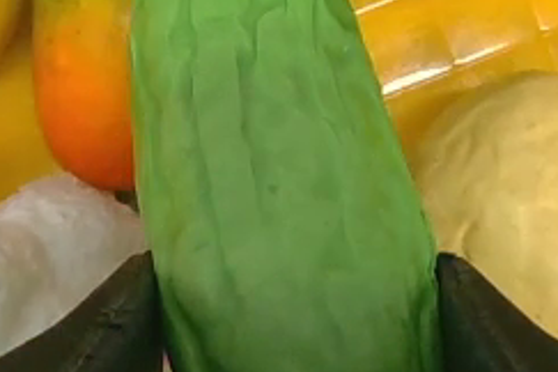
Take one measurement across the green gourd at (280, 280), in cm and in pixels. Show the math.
Actual span ≈ 4.0 cm
Opposite edges: (165, 321), (428, 229)
Span in the image = √((428 − 165)² + (321 − 229)²) = 279 px
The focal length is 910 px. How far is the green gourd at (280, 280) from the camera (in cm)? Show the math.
Depth = focal length × actual span / span in the image = 910 × 4.0 / 279 = 13.0 cm
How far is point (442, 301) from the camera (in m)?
0.132
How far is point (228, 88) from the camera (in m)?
0.136
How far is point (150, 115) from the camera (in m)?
0.140
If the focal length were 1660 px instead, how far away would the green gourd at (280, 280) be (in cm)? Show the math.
Depth = focal length × actual span / span in the image = 1660 × 4.0 / 279 = 23.8 cm
